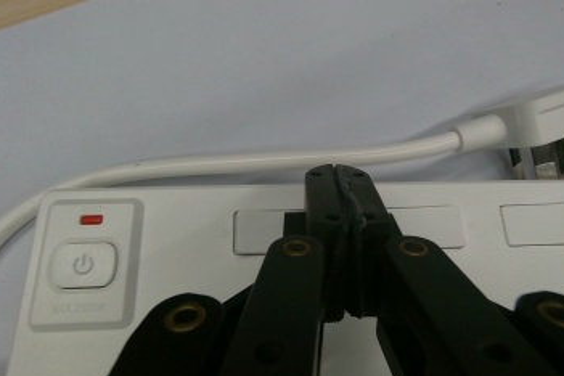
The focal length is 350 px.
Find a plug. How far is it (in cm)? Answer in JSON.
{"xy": [543, 116], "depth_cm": 11.7}
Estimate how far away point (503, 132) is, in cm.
12.7
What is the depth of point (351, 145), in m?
0.148
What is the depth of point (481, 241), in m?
0.112
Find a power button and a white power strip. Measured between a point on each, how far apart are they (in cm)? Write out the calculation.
Power button: pixel (84, 261), depth ≈ 10.2 cm
White power strip: pixel (534, 237), depth ≈ 11.3 cm
Gap in the image plane ≈ 14.1 cm
Depth gap = 11.3 − 10.2 = 1.1 cm
Straight-line distance = √(gap in the image plane² + depth gap²) = √(14.1² + 1.1²) = 14.1 cm
